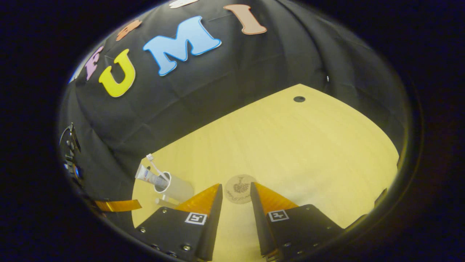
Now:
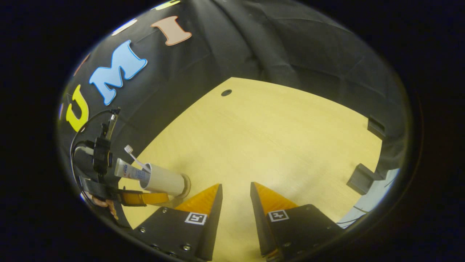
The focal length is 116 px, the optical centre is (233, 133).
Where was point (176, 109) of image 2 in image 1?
[239, 99]
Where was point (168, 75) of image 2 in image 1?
[240, 63]
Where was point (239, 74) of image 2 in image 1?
[307, 82]
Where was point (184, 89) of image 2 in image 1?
[253, 82]
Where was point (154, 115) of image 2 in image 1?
[214, 99]
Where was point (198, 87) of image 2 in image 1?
[267, 84]
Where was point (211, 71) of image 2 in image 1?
[282, 72]
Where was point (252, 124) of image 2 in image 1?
[320, 135]
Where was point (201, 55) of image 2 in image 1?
[276, 53]
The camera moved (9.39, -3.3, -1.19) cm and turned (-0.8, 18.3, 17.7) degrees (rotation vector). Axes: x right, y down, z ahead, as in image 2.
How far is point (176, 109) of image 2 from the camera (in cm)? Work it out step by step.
Same point in image 1: (239, 99)
Lens distortion: too large to triangulate
Depth by eye ≈ 56.7 cm
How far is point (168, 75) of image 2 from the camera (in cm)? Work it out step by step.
Same point in image 1: (240, 63)
Lens distortion: too large to triangulate
Depth by eye ≈ 44.0 cm
